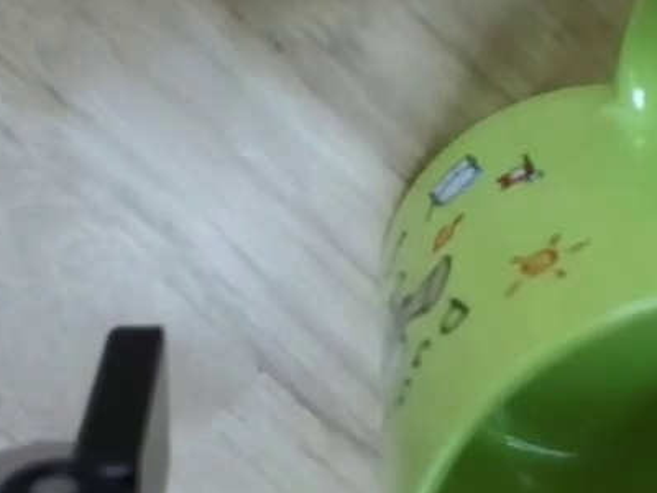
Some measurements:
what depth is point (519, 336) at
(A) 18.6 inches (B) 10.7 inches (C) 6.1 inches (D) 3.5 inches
C

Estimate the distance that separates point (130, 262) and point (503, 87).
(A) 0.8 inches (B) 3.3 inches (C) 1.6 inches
B

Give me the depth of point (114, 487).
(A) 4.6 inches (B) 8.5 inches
A

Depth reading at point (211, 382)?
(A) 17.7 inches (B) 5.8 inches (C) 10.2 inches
C

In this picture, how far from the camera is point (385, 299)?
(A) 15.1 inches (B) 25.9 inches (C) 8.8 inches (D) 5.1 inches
C

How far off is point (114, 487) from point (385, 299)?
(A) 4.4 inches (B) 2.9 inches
A

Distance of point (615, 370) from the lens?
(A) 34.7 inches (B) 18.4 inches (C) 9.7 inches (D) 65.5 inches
C

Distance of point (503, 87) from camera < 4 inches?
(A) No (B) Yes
A

